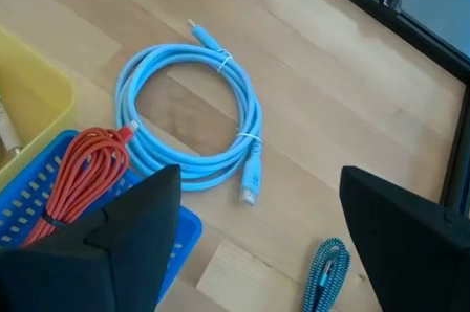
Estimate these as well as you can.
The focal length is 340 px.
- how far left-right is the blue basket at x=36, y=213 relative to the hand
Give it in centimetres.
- Looks like 13.6 centimetres left.
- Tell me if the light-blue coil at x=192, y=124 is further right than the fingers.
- No.
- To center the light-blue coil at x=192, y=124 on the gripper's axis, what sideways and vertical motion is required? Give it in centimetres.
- Move the gripper 4.8 centimetres left and 5.6 centimetres down.
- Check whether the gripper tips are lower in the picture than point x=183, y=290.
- No.
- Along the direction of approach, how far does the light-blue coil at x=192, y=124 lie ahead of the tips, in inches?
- Approximately 7.8 inches.
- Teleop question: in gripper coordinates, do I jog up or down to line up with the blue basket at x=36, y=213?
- In gripper coordinates, the vertical direction toward the blue basket at x=36, y=213 is down.
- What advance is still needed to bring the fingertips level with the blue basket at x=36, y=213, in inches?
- Around 3.4 inches forward.
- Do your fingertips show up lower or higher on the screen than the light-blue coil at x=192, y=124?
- In the shot, the fingertips appear lower than the light-blue coil at x=192, y=124.
